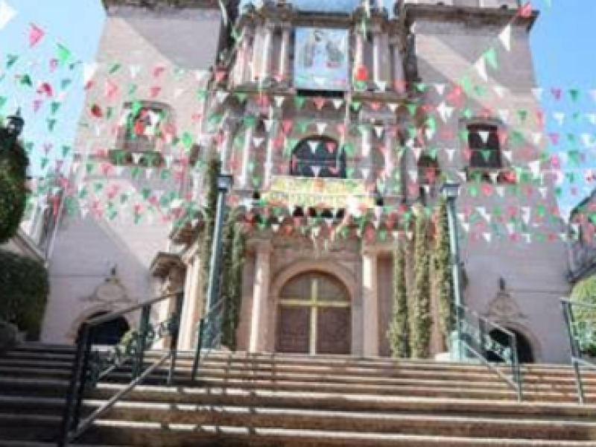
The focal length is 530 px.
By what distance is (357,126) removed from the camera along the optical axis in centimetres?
1600

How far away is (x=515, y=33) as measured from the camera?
19.7m

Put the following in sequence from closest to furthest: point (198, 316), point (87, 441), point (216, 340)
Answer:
point (87, 441) < point (216, 340) < point (198, 316)

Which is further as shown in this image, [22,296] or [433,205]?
[433,205]

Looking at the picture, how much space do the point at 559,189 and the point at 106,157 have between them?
13621mm

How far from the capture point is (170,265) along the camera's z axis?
1443 centimetres

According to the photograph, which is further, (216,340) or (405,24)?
(405,24)

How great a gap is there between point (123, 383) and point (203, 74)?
13707 mm

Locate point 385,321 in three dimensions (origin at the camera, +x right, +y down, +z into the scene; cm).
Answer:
(213, 239, 1289)

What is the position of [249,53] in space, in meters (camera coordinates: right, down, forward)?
(-1.62, -5.65, 17.56)

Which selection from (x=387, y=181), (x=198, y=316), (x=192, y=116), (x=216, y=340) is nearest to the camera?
(x=216, y=340)

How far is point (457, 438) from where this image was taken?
4.38 meters

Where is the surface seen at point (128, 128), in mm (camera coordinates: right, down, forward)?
(-5528, -3098, 17250)

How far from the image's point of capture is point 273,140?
15.4 metres

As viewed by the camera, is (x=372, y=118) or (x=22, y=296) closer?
(x=22, y=296)

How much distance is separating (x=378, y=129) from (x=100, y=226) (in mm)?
8752

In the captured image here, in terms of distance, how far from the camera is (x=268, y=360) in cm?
690

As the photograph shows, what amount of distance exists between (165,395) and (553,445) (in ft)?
11.1

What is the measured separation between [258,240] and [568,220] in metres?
9.43

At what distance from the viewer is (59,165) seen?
16234 mm

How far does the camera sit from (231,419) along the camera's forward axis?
453 cm

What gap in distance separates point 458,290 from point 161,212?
9.76 metres

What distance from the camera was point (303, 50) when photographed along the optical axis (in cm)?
1727
